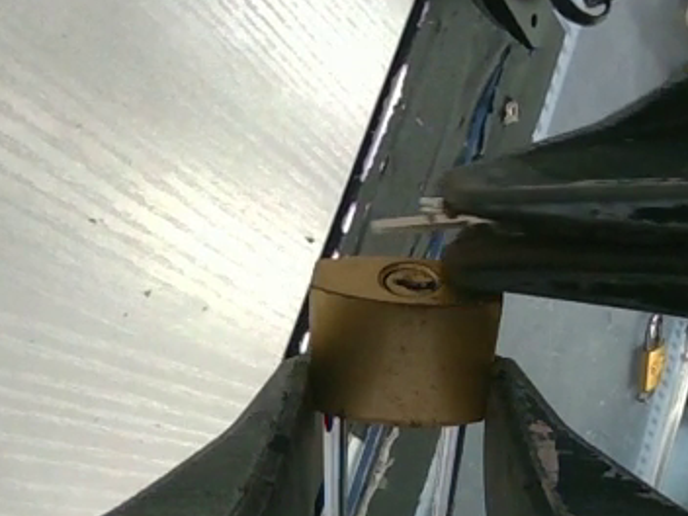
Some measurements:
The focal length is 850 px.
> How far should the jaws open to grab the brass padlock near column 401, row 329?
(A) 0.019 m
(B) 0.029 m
(B)
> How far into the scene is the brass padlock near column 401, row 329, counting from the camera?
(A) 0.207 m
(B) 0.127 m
(B)
